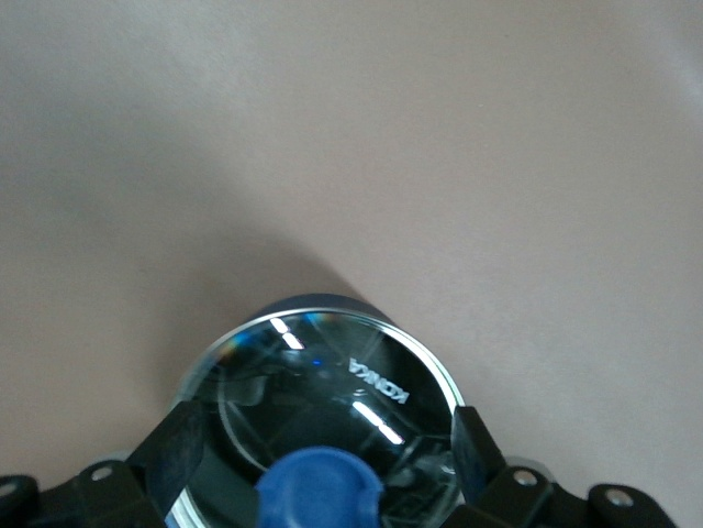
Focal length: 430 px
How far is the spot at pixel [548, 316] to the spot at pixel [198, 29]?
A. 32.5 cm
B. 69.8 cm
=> A. 32.5 cm
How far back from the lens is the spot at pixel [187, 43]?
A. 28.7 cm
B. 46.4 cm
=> A. 28.7 cm
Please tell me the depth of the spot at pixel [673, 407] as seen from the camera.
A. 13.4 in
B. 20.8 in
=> A. 13.4 in
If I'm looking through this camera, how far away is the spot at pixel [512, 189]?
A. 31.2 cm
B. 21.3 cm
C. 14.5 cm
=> A. 31.2 cm
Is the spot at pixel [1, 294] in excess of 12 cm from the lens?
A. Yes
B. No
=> A. Yes
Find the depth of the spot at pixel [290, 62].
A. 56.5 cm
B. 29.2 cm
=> B. 29.2 cm
